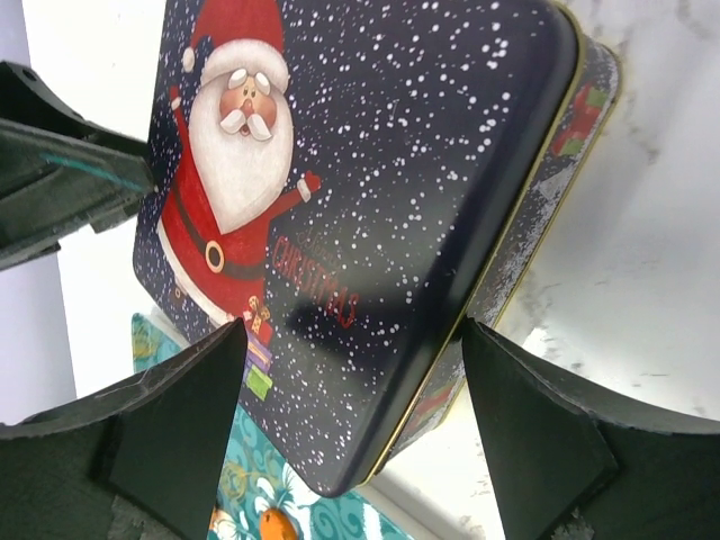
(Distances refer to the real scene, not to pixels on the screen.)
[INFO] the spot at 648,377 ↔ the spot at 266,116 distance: 151 mm.
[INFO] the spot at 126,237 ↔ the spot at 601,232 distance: 423 mm.
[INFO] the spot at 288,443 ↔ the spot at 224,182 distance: 101 mm.
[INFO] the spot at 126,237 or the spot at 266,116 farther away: The spot at 126,237.
